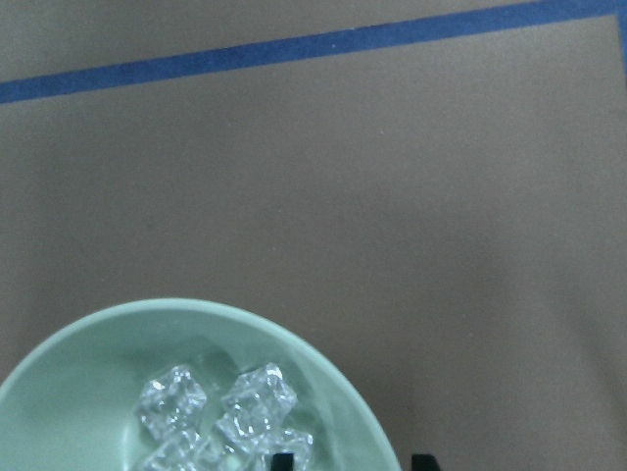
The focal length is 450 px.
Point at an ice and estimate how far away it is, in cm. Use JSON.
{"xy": [172, 399], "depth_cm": 17.7}
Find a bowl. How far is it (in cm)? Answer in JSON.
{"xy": [69, 399], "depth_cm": 15.5}
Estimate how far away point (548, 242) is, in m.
0.17
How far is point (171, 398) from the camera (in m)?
0.18
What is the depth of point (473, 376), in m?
0.17
